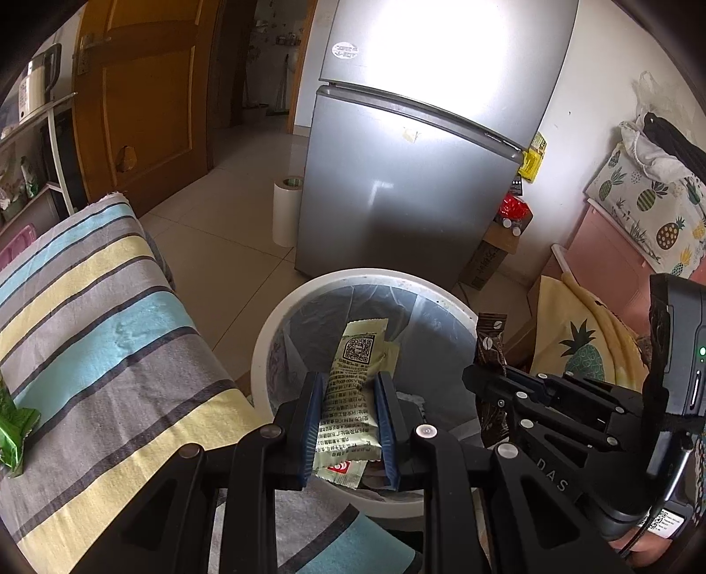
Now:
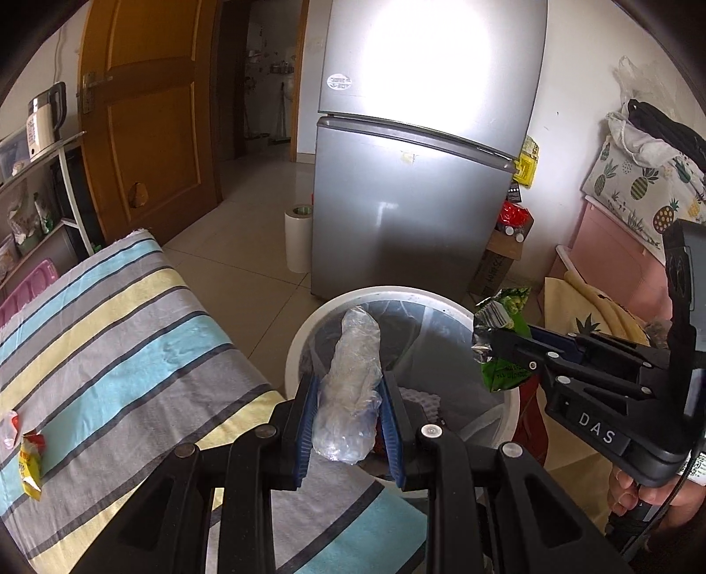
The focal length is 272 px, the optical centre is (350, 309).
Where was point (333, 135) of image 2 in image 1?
[332, 105]
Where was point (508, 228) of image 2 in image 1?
[506, 221]
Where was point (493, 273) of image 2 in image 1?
[485, 263]
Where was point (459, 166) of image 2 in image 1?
[463, 149]
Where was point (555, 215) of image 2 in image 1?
[554, 214]
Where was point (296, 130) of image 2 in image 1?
[295, 103]
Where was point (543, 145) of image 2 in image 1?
[550, 142]
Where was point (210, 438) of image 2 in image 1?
[158, 442]
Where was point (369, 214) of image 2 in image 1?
[362, 192]
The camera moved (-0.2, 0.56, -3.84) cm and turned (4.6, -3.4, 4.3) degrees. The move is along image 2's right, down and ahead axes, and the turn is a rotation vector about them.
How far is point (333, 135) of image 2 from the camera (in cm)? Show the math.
Same point in image 1: (332, 105)
Lens distortion: too large to triangulate
Estimated depth ≈ 55.1 cm
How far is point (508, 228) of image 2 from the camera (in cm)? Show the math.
Same point in image 1: (506, 221)
Lens distortion: too large to triangulate
Estimated depth ≈ 82.2 cm
